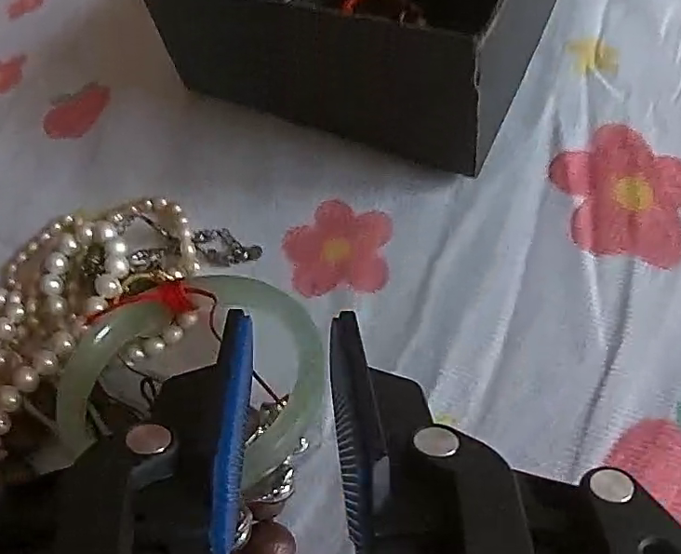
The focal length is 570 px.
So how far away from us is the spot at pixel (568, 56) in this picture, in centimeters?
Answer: 20.3
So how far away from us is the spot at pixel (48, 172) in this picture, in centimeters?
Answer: 21.1
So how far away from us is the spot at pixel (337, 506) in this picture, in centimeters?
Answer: 13.9
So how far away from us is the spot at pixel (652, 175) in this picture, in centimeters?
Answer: 17.2
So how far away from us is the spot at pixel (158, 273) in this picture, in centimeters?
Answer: 16.8
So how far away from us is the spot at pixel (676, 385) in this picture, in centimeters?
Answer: 13.8
